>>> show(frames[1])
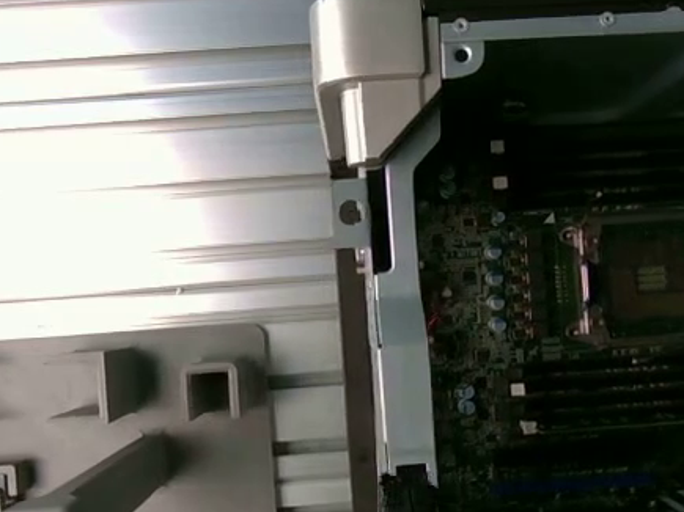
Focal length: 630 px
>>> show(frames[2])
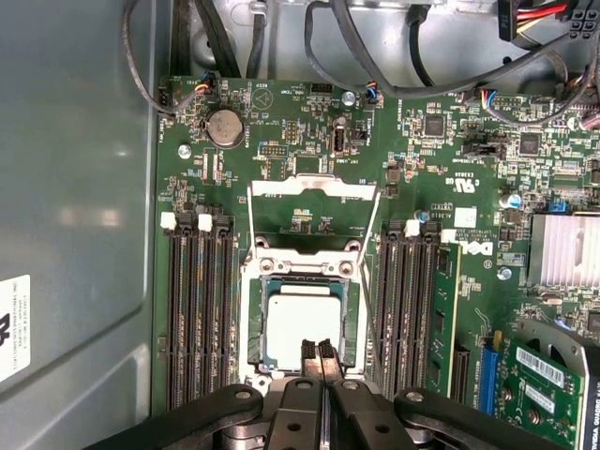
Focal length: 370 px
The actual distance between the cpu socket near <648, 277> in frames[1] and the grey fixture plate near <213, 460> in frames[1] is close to 28 centimetres.
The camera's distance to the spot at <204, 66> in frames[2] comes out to 23 centimetres.
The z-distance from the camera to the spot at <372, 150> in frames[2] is 22 centimetres.
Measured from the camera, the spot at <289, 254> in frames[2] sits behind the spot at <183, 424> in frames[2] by 12 centimetres.
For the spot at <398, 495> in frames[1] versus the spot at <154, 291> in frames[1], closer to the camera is the spot at <398, 495> in frames[1].
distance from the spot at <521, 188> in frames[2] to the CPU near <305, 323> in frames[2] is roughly 16 centimetres
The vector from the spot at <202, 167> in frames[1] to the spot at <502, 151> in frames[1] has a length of 18 centimetres.
